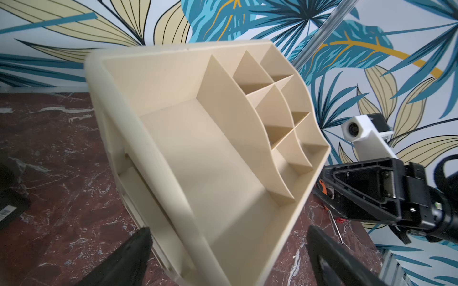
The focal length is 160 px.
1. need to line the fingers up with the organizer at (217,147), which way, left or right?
left
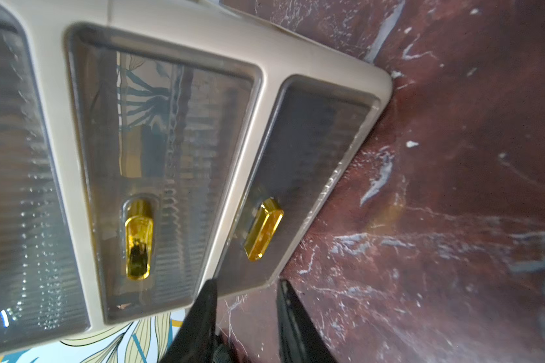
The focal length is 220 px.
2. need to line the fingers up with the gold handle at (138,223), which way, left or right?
left
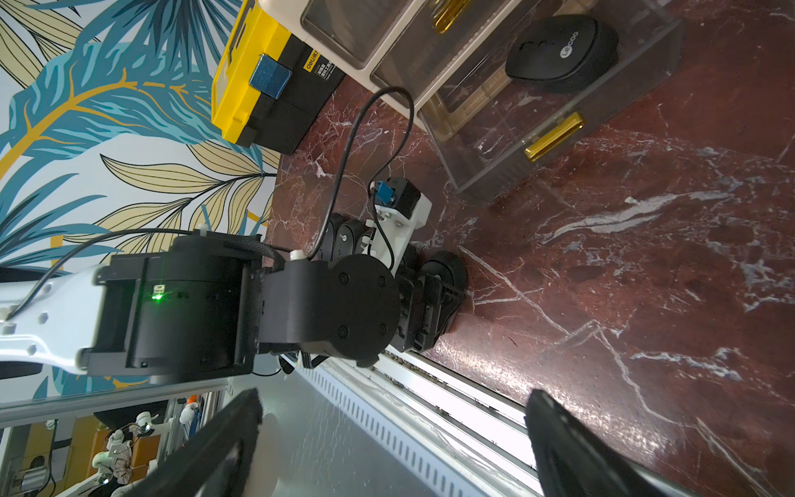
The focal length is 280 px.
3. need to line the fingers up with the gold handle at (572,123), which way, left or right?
right
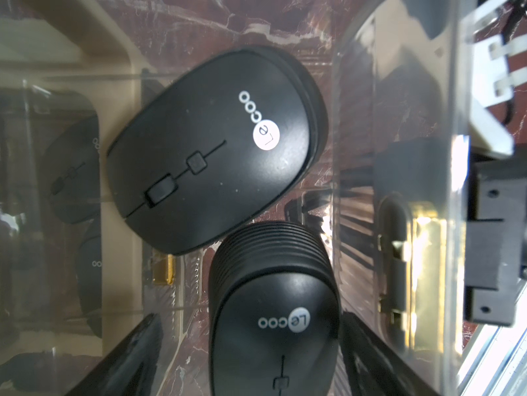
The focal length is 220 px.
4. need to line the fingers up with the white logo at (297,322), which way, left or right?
right
